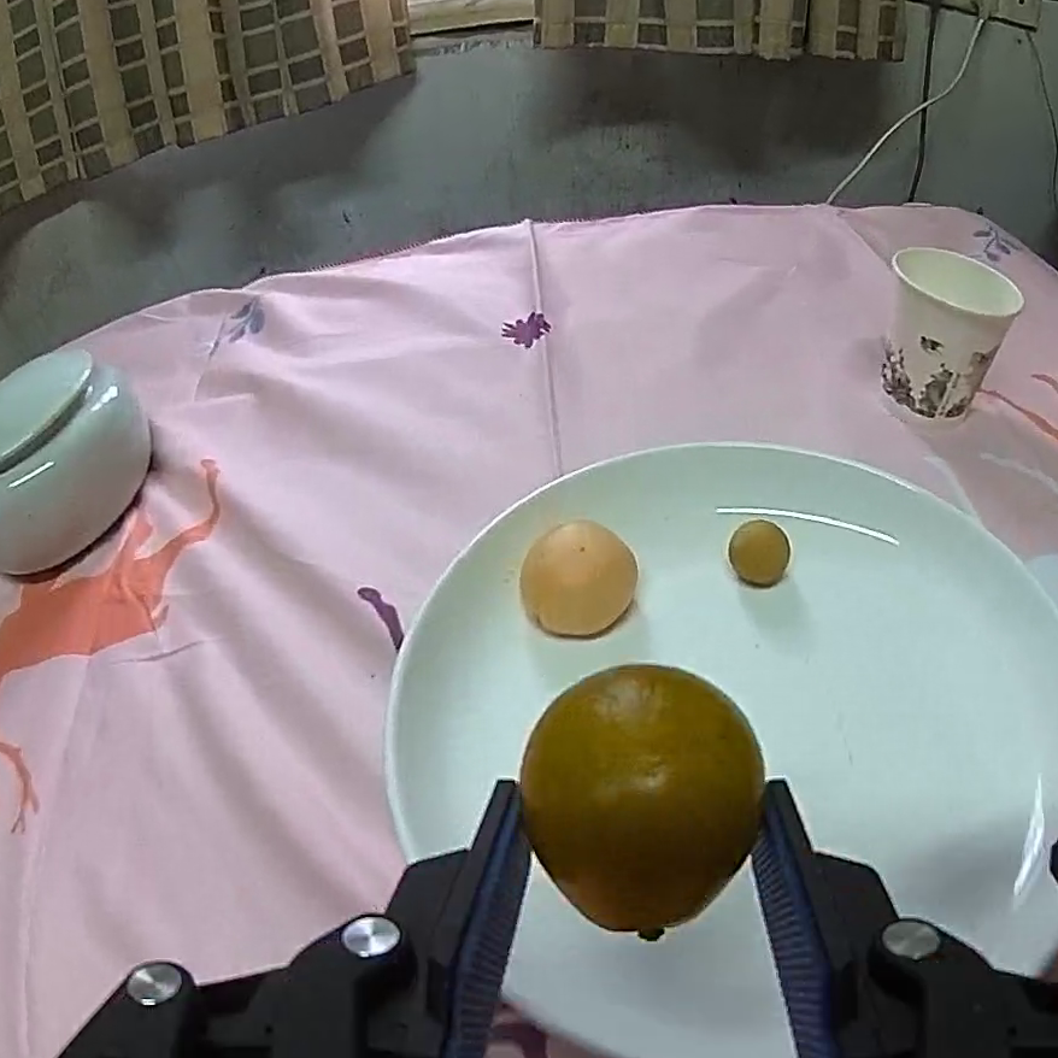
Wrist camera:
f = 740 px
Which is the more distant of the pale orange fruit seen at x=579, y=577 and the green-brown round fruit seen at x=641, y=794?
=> That would be the pale orange fruit.
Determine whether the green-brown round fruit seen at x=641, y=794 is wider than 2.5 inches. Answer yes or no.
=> No
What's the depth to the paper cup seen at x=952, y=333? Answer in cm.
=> Approximately 32.3 centimeters.
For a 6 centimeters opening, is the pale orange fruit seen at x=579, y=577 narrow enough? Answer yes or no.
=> Yes
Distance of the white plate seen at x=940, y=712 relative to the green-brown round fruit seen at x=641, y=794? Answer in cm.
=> My estimate is 20.4 centimeters.
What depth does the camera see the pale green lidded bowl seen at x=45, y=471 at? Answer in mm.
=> Its depth is about 289 millimeters.
